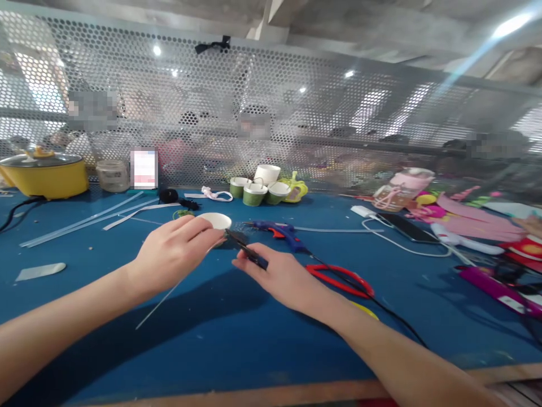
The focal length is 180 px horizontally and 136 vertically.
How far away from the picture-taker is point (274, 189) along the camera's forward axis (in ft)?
1.906

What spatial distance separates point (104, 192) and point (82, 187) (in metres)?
0.060

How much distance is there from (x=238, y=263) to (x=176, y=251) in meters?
0.107

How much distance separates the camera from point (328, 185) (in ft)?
3.096

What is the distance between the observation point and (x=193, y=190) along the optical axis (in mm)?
583

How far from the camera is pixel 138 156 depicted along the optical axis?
1.524 feet

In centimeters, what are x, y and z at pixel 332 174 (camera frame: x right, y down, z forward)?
(31.5, -21.3, 112.3)

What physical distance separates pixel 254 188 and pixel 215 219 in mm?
243

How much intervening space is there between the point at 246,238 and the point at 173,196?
257 millimetres

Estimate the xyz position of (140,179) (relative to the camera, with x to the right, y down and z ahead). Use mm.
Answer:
(-400, -98, 473)

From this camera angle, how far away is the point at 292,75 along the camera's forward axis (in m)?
8.237

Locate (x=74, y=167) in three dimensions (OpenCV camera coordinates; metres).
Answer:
(-0.497, -0.126, 0.339)

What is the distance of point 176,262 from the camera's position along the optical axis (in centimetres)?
14.8

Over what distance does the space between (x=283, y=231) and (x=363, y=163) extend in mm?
922

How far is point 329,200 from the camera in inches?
29.97

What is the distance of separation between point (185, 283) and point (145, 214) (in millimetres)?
255

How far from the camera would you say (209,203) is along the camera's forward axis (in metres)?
0.521

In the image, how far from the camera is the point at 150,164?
491mm
